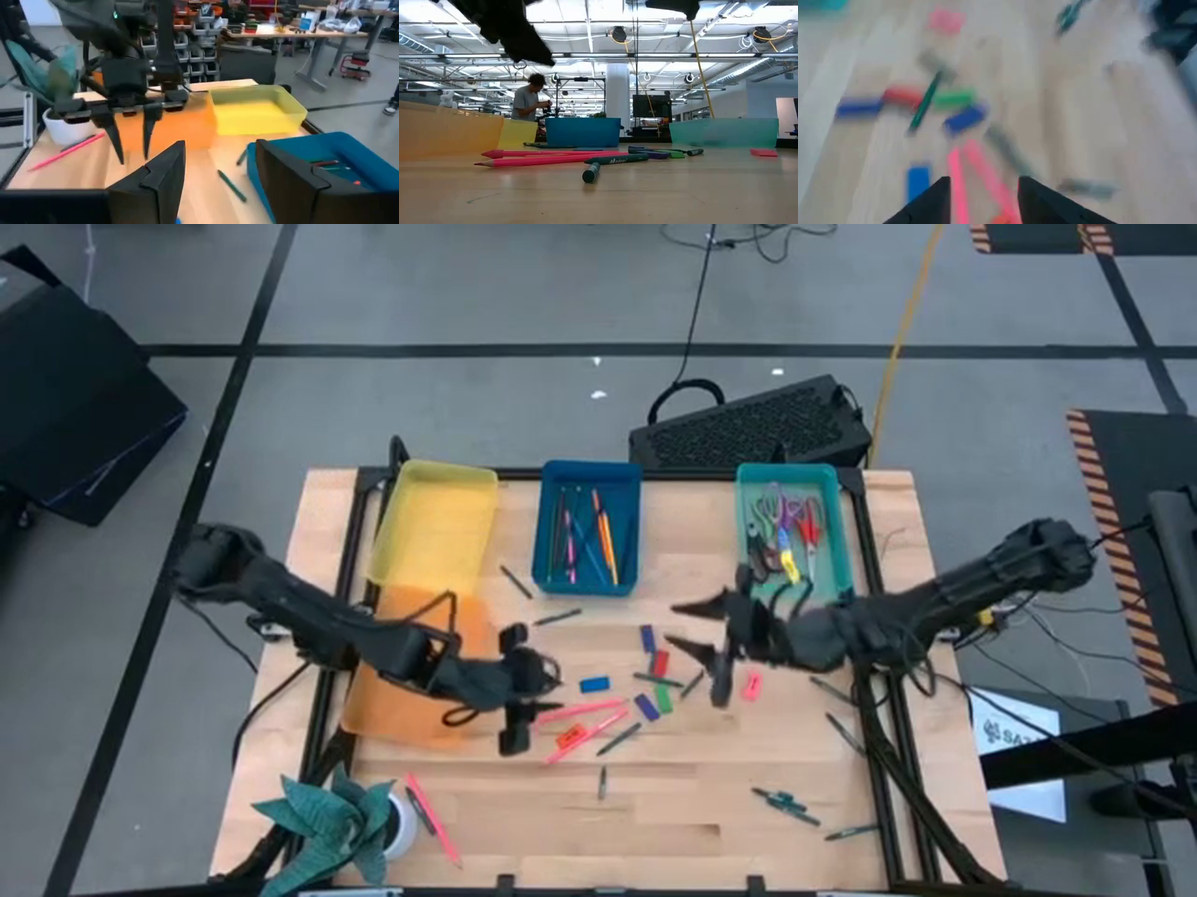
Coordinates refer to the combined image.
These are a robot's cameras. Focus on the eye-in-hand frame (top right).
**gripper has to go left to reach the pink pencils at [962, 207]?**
yes

